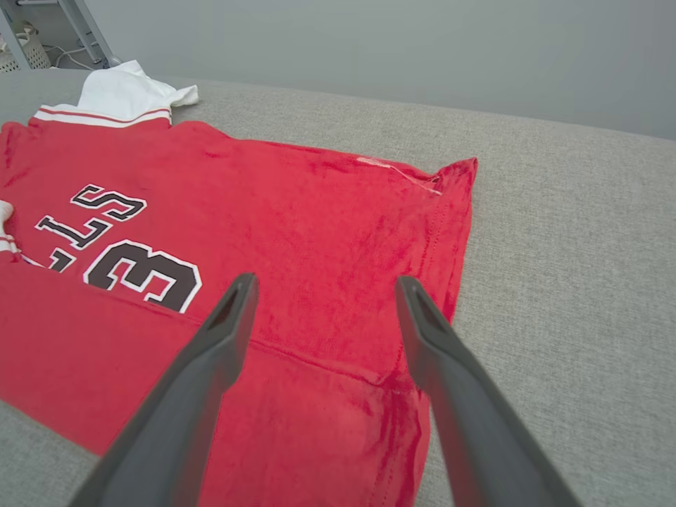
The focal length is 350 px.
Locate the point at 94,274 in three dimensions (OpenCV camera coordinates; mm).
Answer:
(-165, 15, 220)

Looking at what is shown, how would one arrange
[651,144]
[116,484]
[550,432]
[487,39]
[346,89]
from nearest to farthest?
1. [116,484]
2. [550,432]
3. [651,144]
4. [487,39]
5. [346,89]

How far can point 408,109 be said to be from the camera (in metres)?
0.337

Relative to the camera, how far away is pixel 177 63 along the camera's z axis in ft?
2.197

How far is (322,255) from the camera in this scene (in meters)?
0.222

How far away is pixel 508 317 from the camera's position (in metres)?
0.199

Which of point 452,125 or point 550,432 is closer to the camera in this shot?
point 550,432

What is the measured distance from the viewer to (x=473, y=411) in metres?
0.069

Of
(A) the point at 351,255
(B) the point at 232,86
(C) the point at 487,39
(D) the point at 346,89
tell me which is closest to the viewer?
(A) the point at 351,255

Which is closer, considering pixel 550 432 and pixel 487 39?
pixel 550 432

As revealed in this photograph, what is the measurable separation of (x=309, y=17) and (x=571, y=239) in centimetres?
48.5

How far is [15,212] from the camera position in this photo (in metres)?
0.264

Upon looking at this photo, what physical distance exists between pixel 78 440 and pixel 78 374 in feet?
0.119

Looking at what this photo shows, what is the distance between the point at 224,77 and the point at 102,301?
58.6cm

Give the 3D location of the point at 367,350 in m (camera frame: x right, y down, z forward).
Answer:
(0.016, 0.052, 0.187)

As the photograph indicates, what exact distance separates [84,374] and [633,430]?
11.30 inches

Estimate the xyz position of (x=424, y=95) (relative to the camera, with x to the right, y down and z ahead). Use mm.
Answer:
(134, -248, 548)

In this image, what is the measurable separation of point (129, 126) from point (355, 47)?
364 mm

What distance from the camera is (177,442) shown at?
0.191 feet

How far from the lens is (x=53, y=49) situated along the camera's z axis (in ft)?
4.558

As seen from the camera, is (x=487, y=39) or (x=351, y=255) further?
(x=487, y=39)

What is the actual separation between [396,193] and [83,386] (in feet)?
0.751

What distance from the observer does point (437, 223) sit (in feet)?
0.739
